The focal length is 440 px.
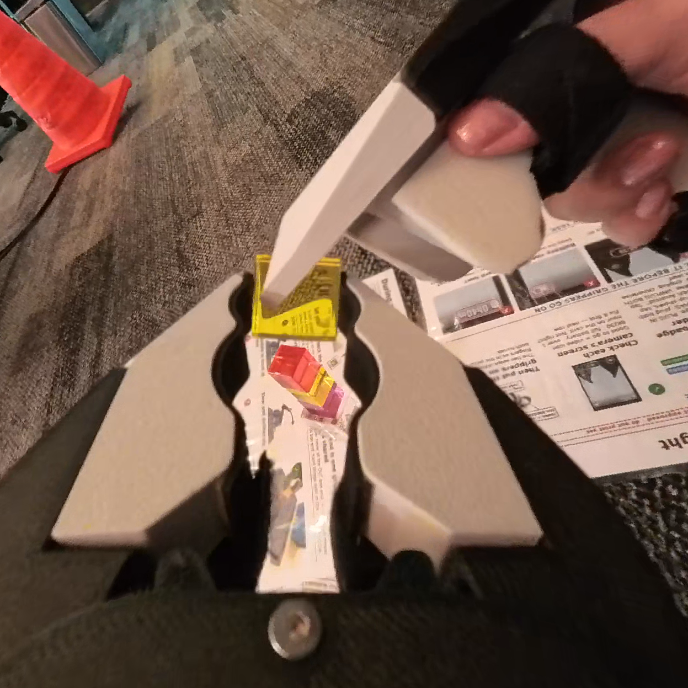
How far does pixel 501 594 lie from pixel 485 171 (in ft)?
0.317

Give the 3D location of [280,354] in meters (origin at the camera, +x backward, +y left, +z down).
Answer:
(-0.322, 0.049, 0.007)

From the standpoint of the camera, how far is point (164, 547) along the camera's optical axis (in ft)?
0.204

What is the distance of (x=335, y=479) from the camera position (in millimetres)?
376

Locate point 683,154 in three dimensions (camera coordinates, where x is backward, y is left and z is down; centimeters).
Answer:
(-13.8, -9.8, -5.6)

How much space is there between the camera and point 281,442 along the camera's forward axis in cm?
42.0

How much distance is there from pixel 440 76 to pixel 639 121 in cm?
6.9

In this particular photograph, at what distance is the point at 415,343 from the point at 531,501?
42 mm

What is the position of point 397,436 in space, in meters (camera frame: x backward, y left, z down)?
(-0.081, -0.009, 0.016)

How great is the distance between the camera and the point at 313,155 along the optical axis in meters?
0.690

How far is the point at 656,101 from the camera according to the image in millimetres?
135

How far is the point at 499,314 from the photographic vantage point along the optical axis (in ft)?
1.309

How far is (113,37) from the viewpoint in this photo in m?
2.677

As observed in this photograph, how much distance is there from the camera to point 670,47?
108 mm

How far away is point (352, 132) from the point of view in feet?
0.371
